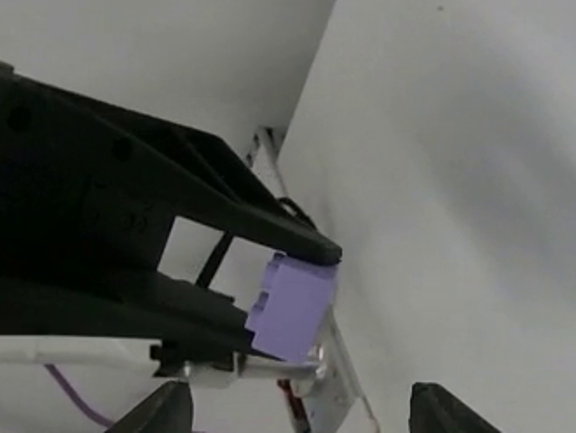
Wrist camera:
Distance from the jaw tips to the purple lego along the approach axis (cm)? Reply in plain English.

6.8 cm more.

